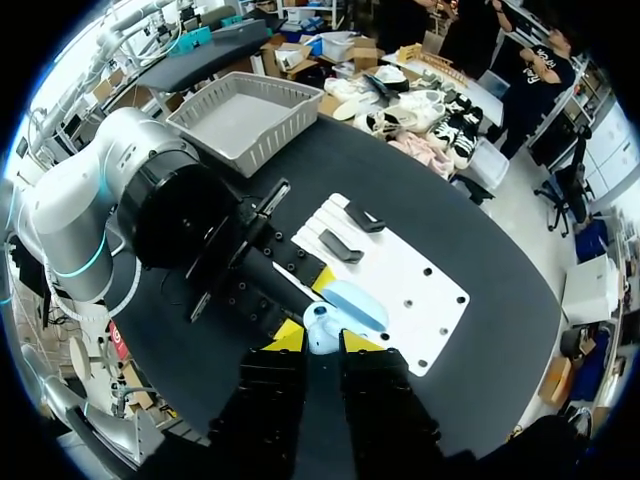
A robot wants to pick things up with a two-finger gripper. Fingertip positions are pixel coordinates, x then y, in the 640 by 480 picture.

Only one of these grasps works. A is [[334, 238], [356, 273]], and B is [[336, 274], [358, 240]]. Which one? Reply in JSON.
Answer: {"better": "B", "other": "finger_hits_object"}

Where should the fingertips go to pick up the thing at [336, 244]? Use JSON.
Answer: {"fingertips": [[330, 261], [347, 240]]}

